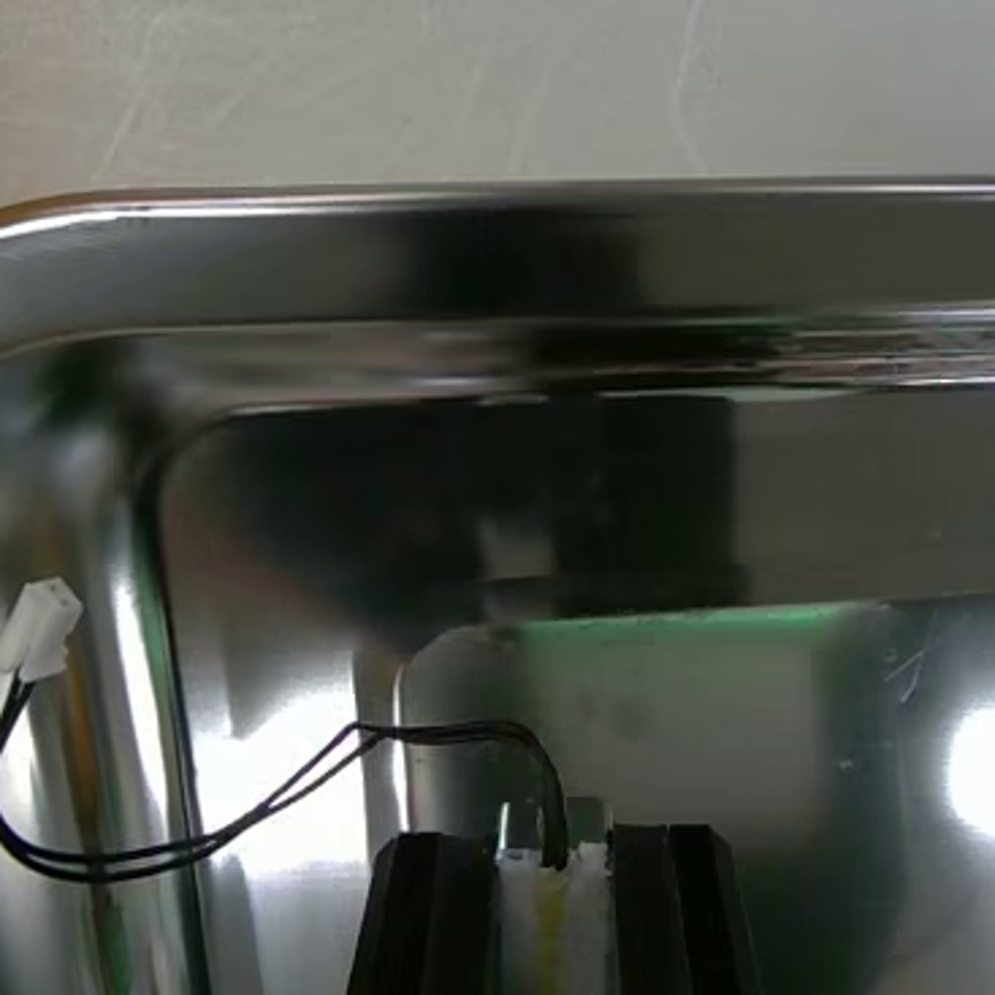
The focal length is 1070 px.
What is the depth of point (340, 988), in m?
0.15
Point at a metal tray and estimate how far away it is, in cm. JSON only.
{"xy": [920, 567], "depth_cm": 14.1}
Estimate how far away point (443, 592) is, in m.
0.14
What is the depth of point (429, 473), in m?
0.13
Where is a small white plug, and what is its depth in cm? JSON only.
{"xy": [36, 635], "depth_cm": 11.9}
